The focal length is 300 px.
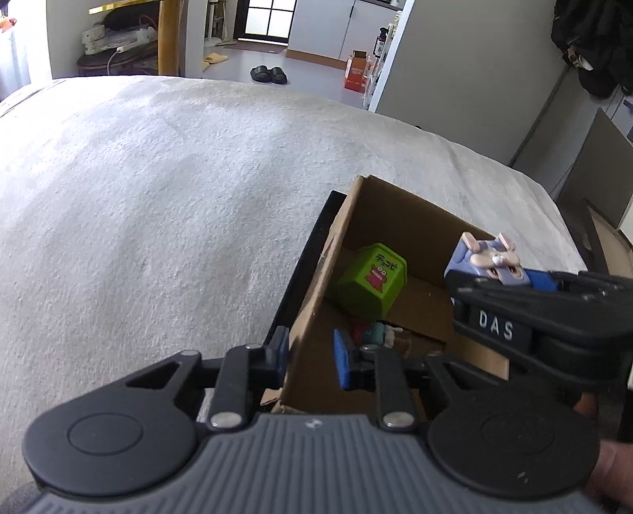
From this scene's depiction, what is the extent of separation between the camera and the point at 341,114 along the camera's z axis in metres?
0.569

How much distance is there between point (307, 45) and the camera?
211.0 cm

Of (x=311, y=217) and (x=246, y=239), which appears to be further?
(x=311, y=217)

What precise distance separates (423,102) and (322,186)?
1.340 m

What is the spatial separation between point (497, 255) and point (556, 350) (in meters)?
0.089

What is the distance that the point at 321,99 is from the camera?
60.3 centimetres

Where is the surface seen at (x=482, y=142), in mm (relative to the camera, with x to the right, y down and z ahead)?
(1000, -711, 1420)

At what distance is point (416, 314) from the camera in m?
0.281

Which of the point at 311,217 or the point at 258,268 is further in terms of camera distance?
the point at 311,217

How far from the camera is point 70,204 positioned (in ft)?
0.949

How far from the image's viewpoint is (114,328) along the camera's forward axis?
221 millimetres

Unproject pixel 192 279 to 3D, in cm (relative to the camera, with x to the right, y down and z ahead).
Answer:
(-11.4, 1.6, 26.5)

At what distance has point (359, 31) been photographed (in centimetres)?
190.2

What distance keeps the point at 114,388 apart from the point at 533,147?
1921 mm

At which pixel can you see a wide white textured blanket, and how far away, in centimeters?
(158,198), 32.3 centimeters

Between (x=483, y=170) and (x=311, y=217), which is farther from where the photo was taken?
(x=483, y=170)

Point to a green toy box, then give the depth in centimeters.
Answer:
(372, 283), 23.4 centimeters

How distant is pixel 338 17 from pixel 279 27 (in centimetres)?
80.8

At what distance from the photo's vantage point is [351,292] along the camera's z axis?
9.72 inches
